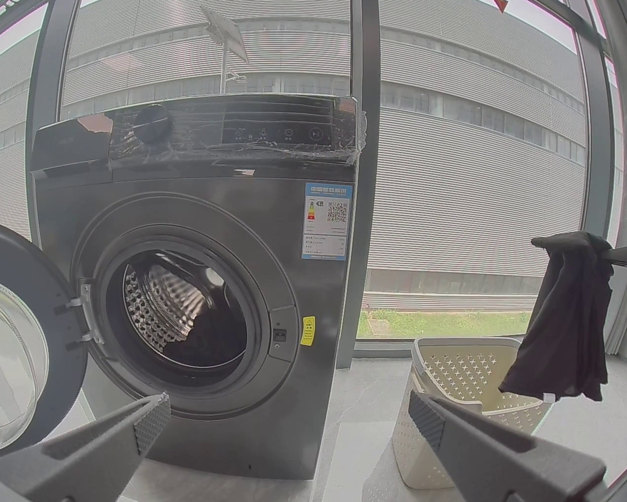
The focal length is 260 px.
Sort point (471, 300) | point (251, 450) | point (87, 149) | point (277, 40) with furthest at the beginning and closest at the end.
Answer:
point (471, 300), point (277, 40), point (251, 450), point (87, 149)

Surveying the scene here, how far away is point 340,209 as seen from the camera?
14.54 inches

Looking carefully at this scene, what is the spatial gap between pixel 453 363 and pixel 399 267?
0.481m

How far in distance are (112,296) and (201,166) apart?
31.5 centimetres

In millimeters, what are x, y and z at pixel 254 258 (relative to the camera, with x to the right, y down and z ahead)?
(-90, 10, 382)

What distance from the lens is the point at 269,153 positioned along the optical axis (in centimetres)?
33.8

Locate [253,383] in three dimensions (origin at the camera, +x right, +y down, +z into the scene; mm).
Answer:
(-109, 250, 434)

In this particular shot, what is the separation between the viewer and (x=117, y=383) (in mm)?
416

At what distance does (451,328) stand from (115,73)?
6.680 feet

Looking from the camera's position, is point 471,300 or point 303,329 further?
point 471,300

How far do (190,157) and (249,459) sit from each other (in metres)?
0.649

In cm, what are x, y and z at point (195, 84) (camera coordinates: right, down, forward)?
(-46.8, -70.1, 88.5)

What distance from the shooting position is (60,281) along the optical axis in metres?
0.319

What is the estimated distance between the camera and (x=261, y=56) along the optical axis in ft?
2.871

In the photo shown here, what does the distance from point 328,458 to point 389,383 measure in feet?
1.475

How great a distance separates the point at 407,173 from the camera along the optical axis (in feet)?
3.203

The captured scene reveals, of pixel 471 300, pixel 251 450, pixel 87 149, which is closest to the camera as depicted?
pixel 87 149

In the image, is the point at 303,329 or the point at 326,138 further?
the point at 303,329

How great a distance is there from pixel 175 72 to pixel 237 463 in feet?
4.588

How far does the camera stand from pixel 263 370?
0.429 meters

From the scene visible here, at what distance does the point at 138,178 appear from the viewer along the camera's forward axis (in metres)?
0.332

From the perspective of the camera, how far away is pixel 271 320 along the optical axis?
41.3cm
